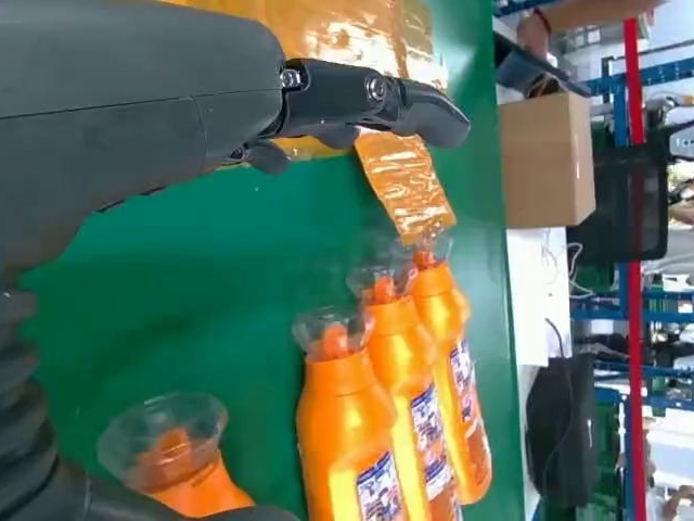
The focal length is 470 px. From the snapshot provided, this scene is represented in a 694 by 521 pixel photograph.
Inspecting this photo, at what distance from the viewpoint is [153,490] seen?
225 mm

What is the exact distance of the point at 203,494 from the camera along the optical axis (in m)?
0.240

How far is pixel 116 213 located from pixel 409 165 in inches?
11.47

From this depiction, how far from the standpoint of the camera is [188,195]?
0.961 ft

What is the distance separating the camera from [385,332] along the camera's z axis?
1.325ft

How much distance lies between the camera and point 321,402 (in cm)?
34.0

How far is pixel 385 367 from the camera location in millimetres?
397

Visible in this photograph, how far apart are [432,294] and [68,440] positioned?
0.330 meters

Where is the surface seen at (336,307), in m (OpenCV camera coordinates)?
(-0.009, 0.039, 0.384)

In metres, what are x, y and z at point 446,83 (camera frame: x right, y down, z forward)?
(0.138, -0.247, 0.645)

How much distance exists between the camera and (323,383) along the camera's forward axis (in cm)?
34.1

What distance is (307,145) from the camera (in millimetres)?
390

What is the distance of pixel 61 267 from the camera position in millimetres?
229

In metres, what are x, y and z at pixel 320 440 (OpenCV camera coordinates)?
(-0.019, 0.131, 0.337)
